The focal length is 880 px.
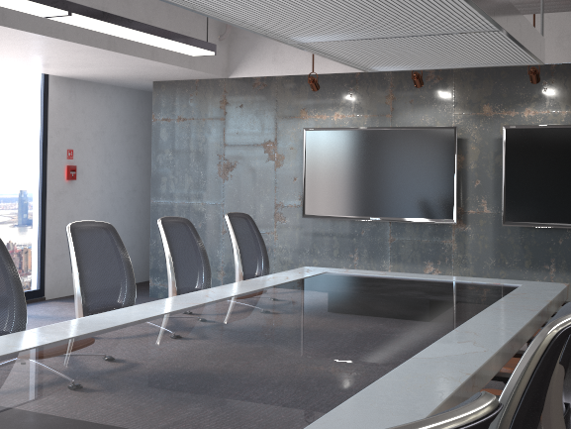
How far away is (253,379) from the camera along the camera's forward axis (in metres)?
3.05

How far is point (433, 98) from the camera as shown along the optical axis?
29.2 ft

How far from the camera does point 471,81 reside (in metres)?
8.75

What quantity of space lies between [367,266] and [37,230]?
3687mm

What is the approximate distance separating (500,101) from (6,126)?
510 cm

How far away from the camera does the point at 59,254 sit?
10.1 m

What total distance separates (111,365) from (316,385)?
0.77 metres

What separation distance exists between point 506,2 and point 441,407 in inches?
118

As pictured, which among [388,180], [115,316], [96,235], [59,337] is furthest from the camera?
[388,180]

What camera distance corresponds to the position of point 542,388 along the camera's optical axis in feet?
7.46

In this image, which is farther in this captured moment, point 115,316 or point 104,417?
point 115,316

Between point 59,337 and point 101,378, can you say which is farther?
point 59,337

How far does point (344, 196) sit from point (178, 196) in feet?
6.80

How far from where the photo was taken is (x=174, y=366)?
3.23 meters

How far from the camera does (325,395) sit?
2.87 metres

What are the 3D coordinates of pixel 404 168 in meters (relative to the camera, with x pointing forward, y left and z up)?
(8.92, -1.19, 0.46)

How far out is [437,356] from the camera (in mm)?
3534

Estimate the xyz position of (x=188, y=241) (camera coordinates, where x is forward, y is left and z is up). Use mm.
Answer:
(5802, 643, -176)

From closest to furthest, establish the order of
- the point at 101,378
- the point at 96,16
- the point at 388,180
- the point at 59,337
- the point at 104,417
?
1. the point at 104,417
2. the point at 101,378
3. the point at 59,337
4. the point at 96,16
5. the point at 388,180

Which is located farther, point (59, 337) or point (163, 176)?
point (163, 176)

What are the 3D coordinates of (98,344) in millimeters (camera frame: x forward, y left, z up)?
(3590, 766, -530)

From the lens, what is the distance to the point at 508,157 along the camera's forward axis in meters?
8.51

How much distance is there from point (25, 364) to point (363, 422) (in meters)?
1.32
